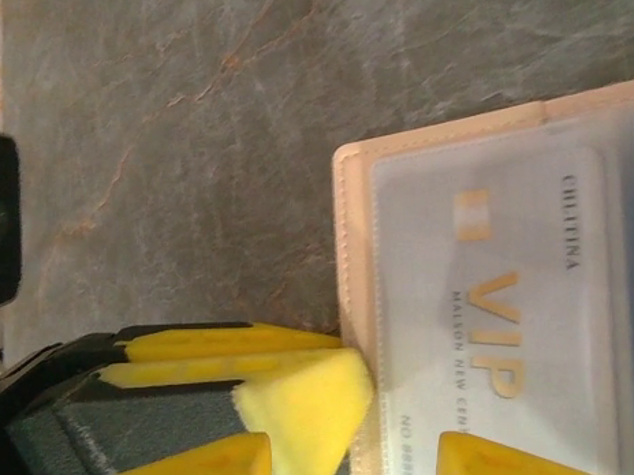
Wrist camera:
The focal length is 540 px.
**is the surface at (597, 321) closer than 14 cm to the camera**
yes

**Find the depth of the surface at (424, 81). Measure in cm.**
13.6 cm

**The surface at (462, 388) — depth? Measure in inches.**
4.6 in

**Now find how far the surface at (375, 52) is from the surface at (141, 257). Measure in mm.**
160 mm

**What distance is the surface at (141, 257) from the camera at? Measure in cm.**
25.8 cm

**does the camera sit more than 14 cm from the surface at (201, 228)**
yes

